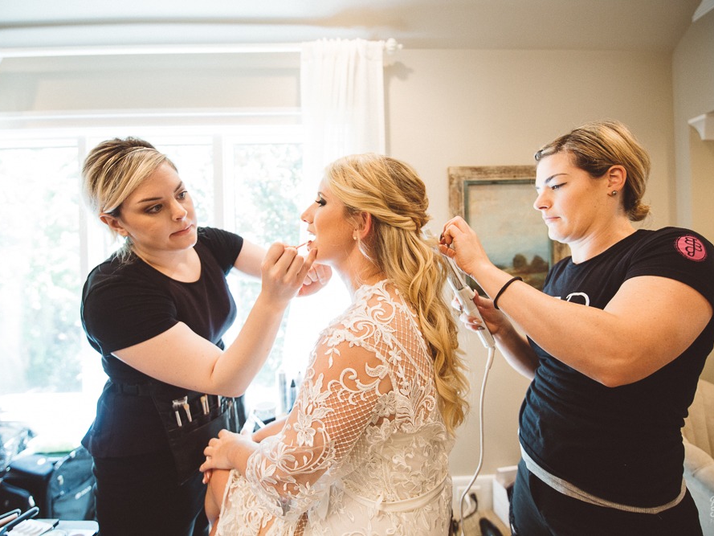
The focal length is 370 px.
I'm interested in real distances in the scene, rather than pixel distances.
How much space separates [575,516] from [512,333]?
51 cm

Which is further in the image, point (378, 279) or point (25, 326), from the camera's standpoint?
point (25, 326)

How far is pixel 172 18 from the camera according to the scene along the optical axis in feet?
6.29

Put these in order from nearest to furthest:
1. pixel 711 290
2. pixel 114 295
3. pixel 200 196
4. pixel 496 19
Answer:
pixel 711 290 → pixel 114 295 → pixel 496 19 → pixel 200 196

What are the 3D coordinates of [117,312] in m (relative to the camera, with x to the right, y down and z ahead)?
(-0.65, 0.12, 1.01)

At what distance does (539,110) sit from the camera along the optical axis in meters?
2.05

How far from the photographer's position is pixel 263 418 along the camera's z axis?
6.18 feet

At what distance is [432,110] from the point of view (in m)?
2.03

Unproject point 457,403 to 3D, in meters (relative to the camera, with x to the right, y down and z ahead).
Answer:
(0.25, 0.34, 0.93)

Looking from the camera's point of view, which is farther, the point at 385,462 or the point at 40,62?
the point at 40,62

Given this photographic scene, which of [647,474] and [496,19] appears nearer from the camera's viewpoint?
[647,474]

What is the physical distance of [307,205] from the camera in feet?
6.28

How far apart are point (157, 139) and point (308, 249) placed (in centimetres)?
168

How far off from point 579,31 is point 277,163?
1.81 metres

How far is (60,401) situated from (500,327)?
2.56 metres

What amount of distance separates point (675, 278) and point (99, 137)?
8.73ft

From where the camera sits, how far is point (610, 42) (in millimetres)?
2011

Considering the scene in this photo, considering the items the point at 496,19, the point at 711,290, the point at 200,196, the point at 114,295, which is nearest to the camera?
the point at 711,290

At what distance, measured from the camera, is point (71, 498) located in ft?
5.81

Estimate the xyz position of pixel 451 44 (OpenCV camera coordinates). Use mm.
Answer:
(517, -1214, 1995)

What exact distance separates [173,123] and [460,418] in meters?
2.06

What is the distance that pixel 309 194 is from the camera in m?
1.90

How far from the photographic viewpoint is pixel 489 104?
6.68 feet
